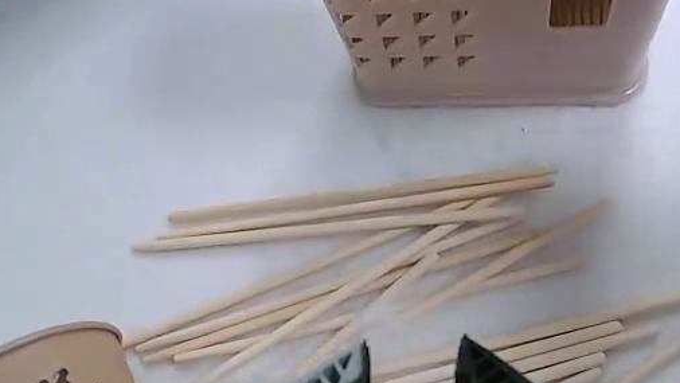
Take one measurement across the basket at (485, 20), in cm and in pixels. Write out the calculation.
Actual size ≈ 13.2 cm
Edge pixels: (331, 16), (661, 16)
Size in the image = 661 - 331 = 330 px
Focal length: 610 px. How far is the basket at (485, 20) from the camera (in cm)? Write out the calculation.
Depth = focal length * actual size / size in the image = 610 * 13.2 / 330 = 24.4 cm
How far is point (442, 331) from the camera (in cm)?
27.6
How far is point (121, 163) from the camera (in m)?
0.334
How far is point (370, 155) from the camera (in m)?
0.310
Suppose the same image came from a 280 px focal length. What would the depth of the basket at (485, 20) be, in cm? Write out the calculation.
Depth = focal length * actual size / size in the image = 280 * 13.2 / 330 = 11.2 cm
